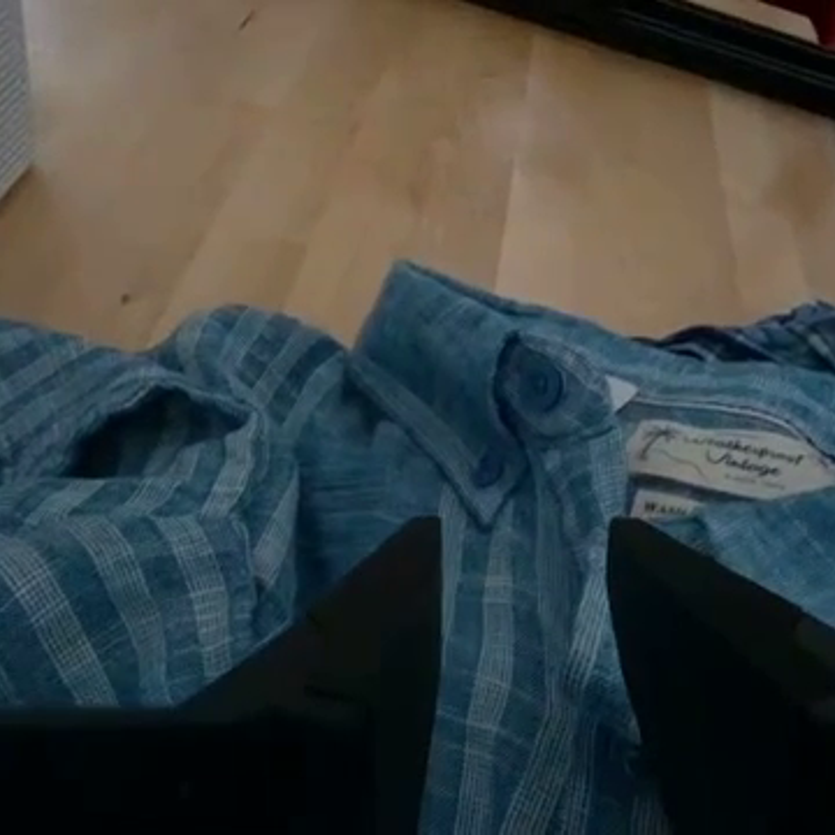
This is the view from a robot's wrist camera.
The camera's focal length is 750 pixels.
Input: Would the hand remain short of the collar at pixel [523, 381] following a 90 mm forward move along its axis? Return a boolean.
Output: false
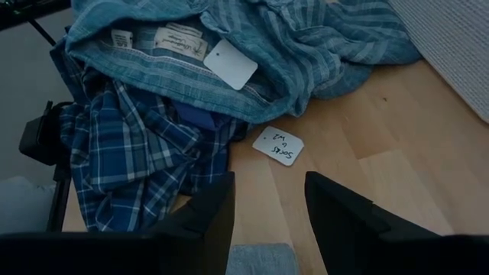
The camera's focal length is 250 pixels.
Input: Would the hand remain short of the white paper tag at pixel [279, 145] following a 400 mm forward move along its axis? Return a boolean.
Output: false
